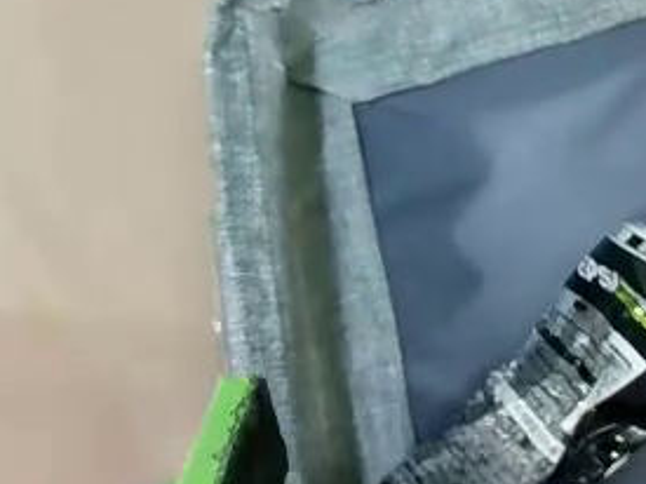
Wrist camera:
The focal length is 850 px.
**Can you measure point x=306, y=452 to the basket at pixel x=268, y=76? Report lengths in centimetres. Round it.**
13 centimeters

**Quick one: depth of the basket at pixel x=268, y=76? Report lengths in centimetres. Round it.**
30 centimeters

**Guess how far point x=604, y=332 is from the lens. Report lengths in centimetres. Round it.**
25 centimeters

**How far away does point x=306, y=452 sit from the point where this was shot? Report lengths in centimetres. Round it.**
28 centimeters

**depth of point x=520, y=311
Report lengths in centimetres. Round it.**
31 centimeters

